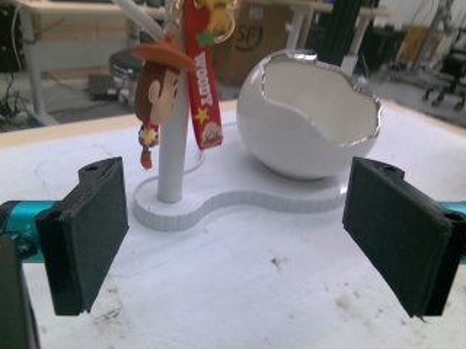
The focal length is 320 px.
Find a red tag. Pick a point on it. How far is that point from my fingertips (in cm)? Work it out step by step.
Where the fingertips would meet: pixel (237, 192), depth ≈ 11.2 cm
Red tag: pixel (198, 37), depth ≈ 18.7 cm
Forward = object depth - fingertip depth = 18.7 - 11.2 = 7.5 cm
Right of the fingertips ≈ -1.6 cm
Down from the fingertips ≈ -8.8 cm
Total distance = √(forward² + right² + down²) = √(7.5² + (-1.6)² + (-8.8)²) = 11.7 cm
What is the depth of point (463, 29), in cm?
332.0
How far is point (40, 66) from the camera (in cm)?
157.6
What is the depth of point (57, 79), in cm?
223.3
